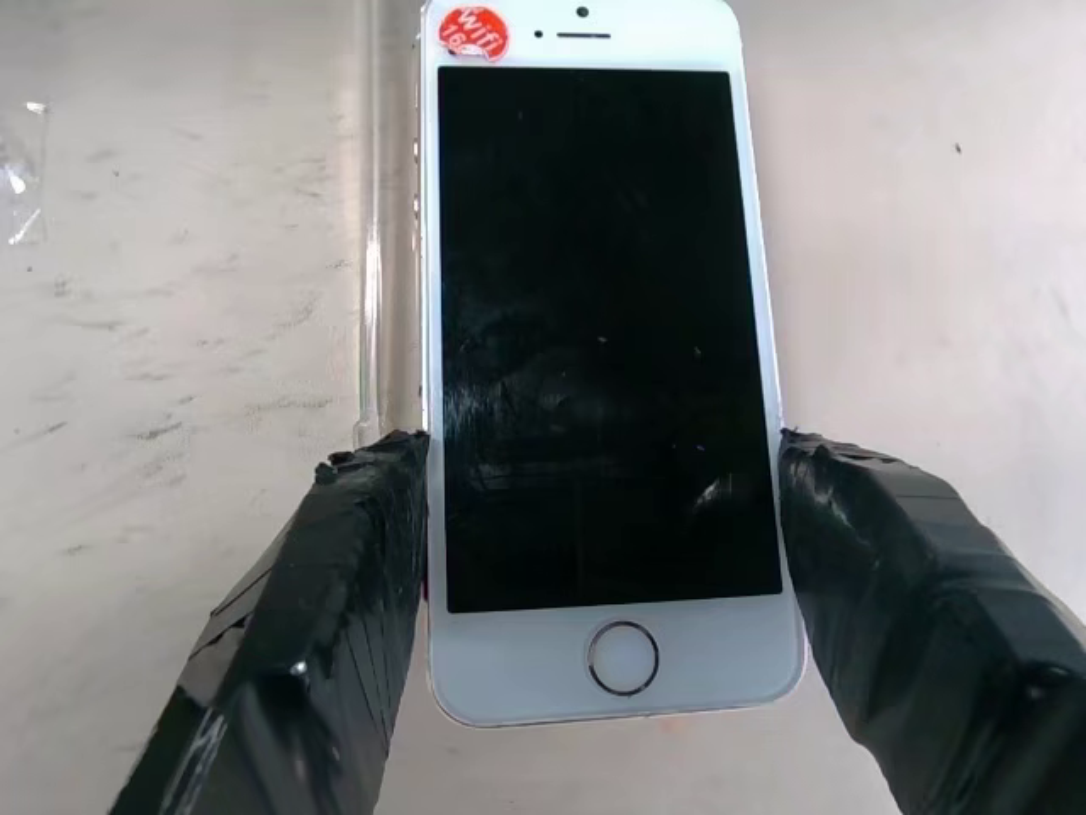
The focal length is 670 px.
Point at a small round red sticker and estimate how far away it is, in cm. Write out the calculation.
Position in the image: (469, 29)
Endpoints: (440, 25), (507, 36)
Span in the image = √((507 - 440)² + (36 - 25)²) = 68 px
Physical span ≈ 1.1 cm
Depth = focal length × physical span / span in the image = 670 × 1.1 / 68 = 10.8 cm
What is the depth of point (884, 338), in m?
0.120
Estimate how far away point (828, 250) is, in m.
0.120
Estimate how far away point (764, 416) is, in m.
0.101
